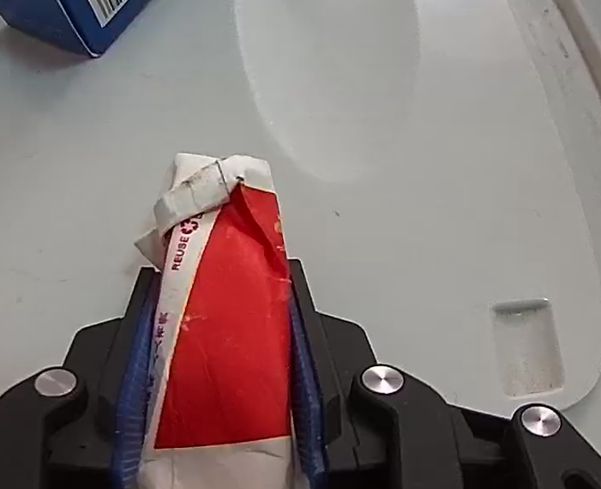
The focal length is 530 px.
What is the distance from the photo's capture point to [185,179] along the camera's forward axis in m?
0.11

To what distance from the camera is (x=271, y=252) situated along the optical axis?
0.344 ft

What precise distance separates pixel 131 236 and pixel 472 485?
10.4 cm

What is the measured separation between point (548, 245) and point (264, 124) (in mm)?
94

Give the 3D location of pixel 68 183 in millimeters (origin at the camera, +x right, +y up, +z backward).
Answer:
(-67, 17, -142)

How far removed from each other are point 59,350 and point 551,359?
12.9 centimetres

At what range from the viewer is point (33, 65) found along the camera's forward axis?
15.9 cm

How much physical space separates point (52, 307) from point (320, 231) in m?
0.07

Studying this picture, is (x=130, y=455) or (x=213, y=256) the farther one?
(x=213, y=256)

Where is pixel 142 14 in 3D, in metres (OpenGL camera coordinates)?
(-0.057, 0.083, -0.173)

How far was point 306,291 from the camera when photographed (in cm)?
10.5

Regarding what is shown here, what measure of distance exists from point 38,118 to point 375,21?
124 millimetres

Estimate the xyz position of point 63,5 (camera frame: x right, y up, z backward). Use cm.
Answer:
(-7.4, 7.4, -14.1)

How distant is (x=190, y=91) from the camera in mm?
159

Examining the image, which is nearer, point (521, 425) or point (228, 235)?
point (521, 425)

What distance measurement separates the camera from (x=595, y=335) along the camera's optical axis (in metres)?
0.13

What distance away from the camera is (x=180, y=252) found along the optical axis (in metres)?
0.10

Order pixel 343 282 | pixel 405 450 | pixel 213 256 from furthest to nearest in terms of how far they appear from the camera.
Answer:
pixel 343 282 → pixel 213 256 → pixel 405 450

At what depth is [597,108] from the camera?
0.17 m

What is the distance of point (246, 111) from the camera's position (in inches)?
6.18

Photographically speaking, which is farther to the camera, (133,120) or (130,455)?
(133,120)

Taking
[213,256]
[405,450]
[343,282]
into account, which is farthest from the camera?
[343,282]
